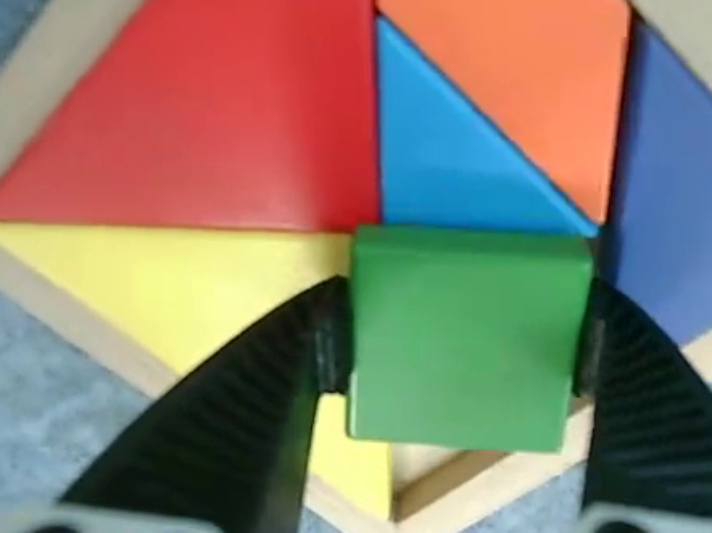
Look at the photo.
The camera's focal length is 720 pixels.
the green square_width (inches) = 1.4
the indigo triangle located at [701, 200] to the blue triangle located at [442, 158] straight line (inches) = 1.6
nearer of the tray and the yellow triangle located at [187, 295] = tray
